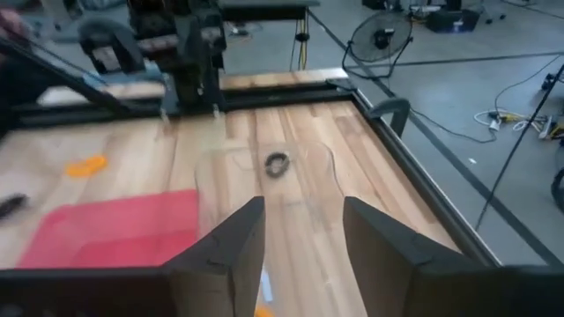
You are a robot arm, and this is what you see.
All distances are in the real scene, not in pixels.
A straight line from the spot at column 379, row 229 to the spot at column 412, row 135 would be 2126mm long.
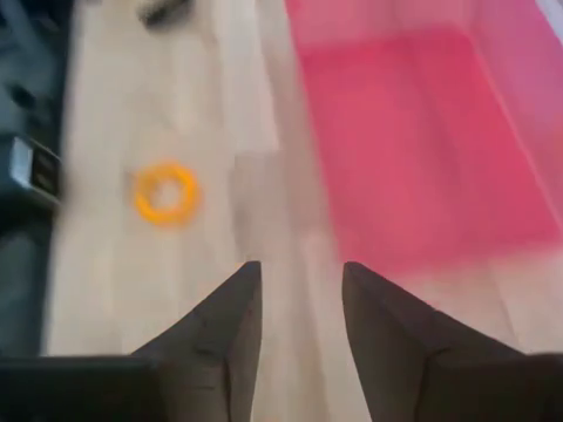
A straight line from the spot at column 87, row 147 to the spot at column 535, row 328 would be 384mm long.
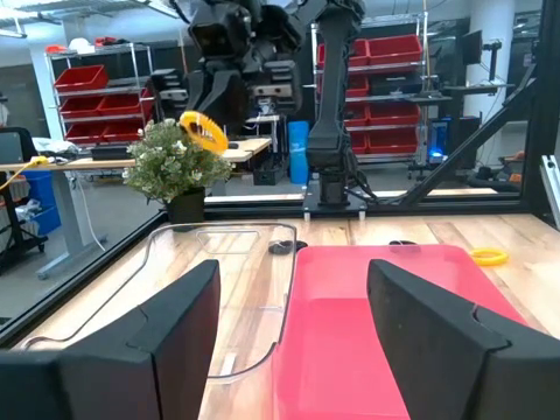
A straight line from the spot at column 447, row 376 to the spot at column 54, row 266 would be 3214mm long.
